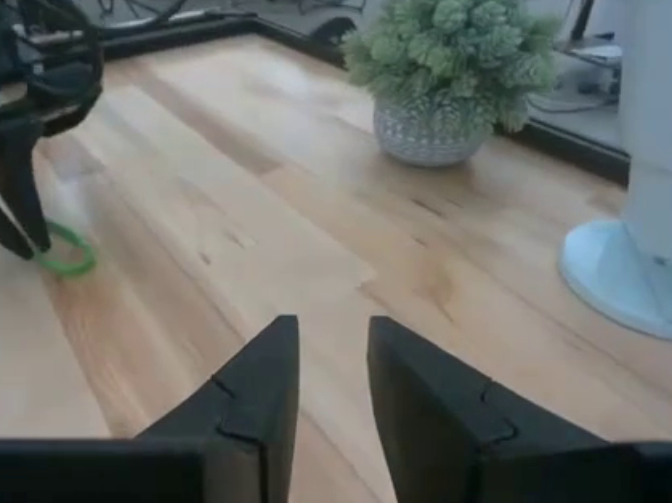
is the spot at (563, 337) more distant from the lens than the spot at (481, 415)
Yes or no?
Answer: Yes
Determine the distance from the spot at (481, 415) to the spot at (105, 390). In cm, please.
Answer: 23
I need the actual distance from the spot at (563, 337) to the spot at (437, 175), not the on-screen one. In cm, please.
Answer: 18
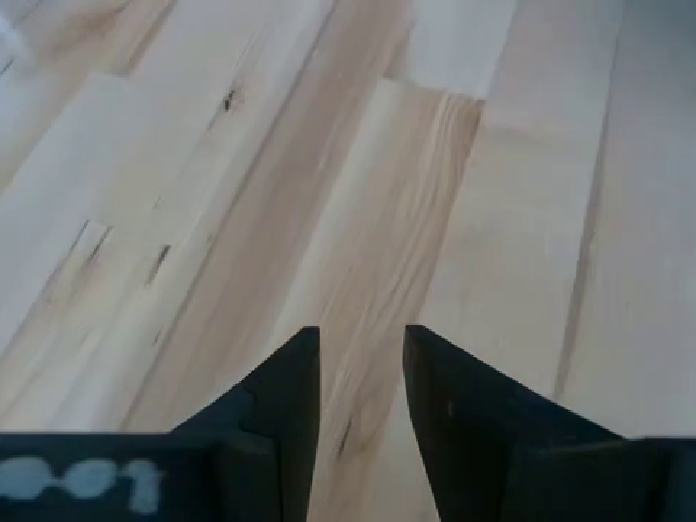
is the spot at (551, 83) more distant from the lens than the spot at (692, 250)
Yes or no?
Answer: Yes
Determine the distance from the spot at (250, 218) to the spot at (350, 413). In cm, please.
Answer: 8
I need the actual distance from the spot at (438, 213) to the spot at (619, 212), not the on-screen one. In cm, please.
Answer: 6
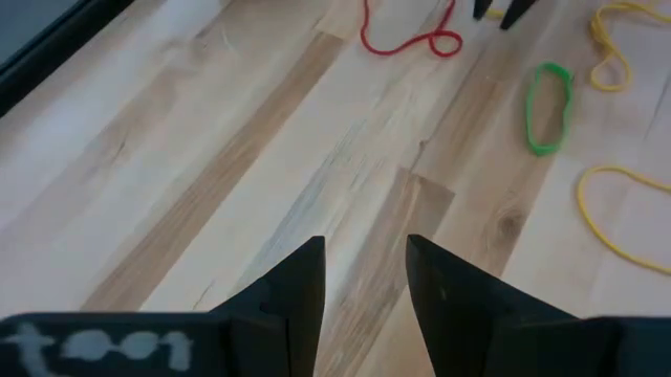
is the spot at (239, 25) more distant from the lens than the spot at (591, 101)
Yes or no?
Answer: Yes
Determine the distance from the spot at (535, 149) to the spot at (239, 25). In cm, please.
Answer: 26
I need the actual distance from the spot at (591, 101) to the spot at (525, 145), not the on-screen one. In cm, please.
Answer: 6
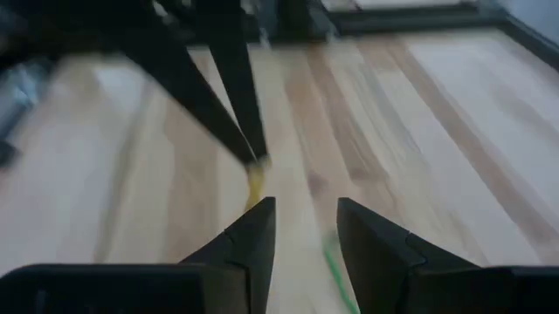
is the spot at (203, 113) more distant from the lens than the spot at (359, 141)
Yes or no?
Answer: No
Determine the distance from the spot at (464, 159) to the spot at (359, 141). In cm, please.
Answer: 11
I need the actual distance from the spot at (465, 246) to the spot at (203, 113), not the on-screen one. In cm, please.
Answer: 25
